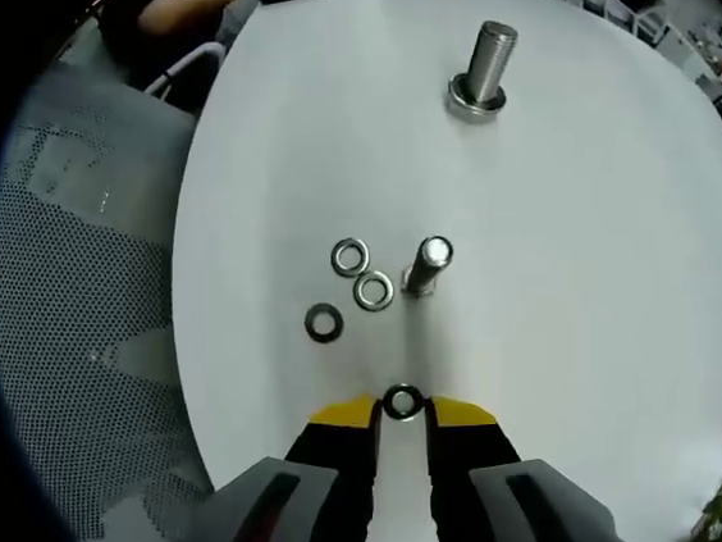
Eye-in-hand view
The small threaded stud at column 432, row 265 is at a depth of 2.6 inches.
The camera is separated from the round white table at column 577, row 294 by 4.5 inches.
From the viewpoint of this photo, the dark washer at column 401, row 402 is 4.6 inches away.
